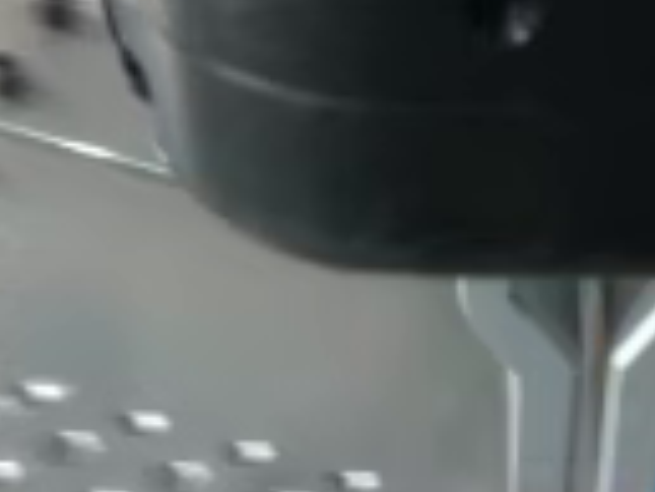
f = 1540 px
the point at 347,474 distance from viewpoint: 29 cm
which farther the point at 342,489 vs the point at 139,144: the point at 139,144
the point at 322,489 z distance from camera: 28 cm
the point at 332,393 depth (from camera): 30 cm
the point at 444,347 camera distance: 32 cm
